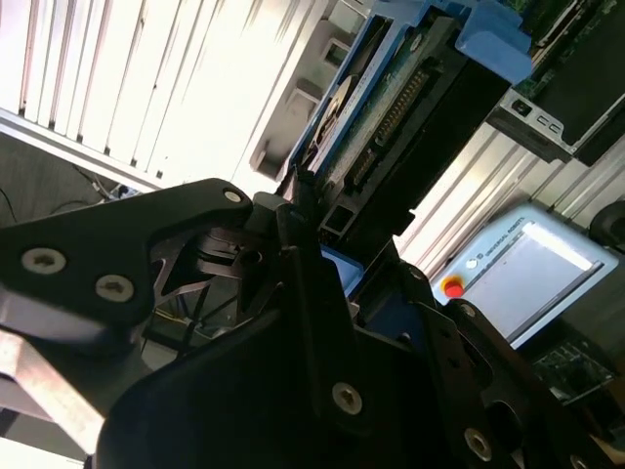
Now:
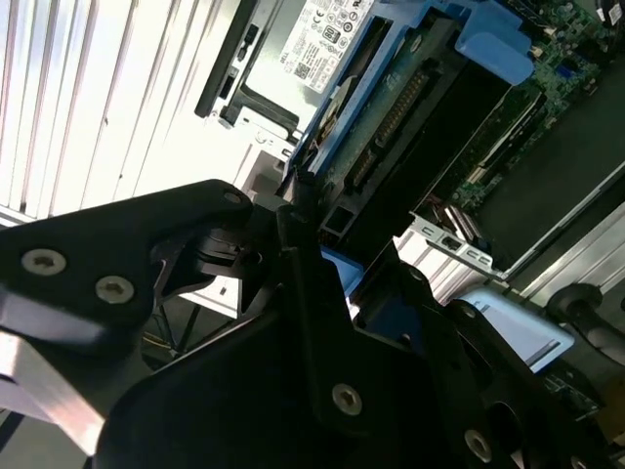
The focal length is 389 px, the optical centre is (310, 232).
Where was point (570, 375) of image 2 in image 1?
[585, 345]
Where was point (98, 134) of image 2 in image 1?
[133, 37]
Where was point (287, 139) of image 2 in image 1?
out of view
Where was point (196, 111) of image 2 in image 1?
out of view
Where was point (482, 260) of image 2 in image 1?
[553, 128]
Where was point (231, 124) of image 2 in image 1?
out of view
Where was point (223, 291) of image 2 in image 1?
hidden
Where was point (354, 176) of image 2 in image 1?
moved
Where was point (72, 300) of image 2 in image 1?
on the gripper
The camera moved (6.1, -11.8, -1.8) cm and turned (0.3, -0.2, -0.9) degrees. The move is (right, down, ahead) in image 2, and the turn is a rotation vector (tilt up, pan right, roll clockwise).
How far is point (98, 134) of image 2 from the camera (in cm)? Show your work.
Match in image 1: (133, 37)
Lens distortion: small
With the camera's turn undone = (133, 37) rotated by (-0.3, 0.2, 0.9) degrees = (138, 37)
Disparity in y = 37 - 134 = -97 px
Pixels from centre = 37 - 232 = -195 px
Depth = (focal length * move down - pixels from centre * move ahead) / disparity = (389 * (-11.8) - (-195) * (-1.8)) / (-97) = (-4590.2 - 351) / (-97) = -4941.2 / (-97) = 50.9 cm
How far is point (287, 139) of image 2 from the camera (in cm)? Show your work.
Match in image 1: out of view, so can't triangulate
Estimated depth: about 32.7 cm
